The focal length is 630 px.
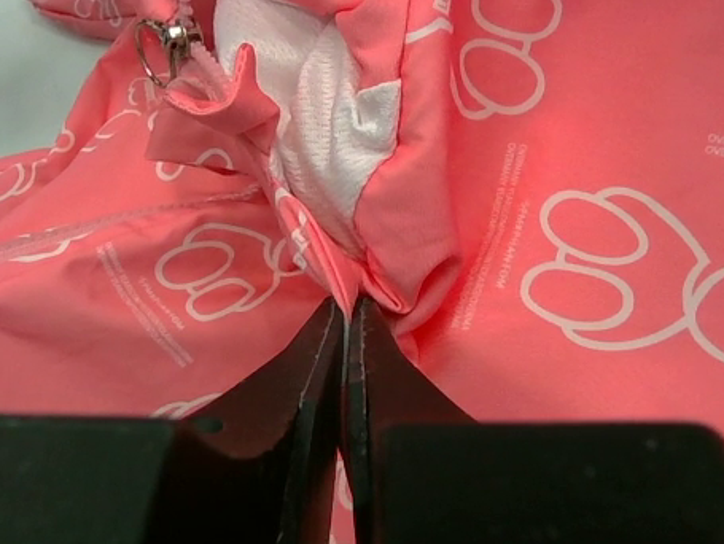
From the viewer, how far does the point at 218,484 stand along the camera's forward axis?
0.140 ft

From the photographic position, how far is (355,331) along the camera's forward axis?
0.393 ft

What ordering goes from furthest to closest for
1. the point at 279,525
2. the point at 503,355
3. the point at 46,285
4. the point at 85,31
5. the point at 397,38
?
the point at 85,31 → the point at 46,285 → the point at 503,355 → the point at 397,38 → the point at 279,525

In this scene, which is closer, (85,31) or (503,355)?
(503,355)

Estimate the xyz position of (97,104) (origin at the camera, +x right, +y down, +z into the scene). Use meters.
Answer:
(-0.145, -0.092, 0.340)

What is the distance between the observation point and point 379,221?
140 millimetres

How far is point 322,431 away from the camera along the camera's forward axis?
2.99 inches

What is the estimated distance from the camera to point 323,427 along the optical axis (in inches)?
3.09

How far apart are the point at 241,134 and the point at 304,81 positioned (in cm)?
2.1

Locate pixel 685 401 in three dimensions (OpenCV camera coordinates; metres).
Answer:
(0.084, 0.034, 0.161)

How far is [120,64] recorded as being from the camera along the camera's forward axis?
1.122 ft

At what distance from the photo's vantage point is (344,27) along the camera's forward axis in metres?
0.139

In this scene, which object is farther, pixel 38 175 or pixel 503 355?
pixel 38 175

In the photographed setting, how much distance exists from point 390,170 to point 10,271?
0.148 m

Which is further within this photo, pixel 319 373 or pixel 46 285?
pixel 46 285

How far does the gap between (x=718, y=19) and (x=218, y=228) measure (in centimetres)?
18.0

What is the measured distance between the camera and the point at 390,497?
0.031 metres

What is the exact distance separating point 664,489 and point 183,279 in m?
0.210

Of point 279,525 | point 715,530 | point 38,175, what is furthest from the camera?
point 38,175

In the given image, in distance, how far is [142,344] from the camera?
0.712ft

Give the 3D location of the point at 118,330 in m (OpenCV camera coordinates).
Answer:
(-0.084, 0.020, 0.216)

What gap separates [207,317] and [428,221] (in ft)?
0.349
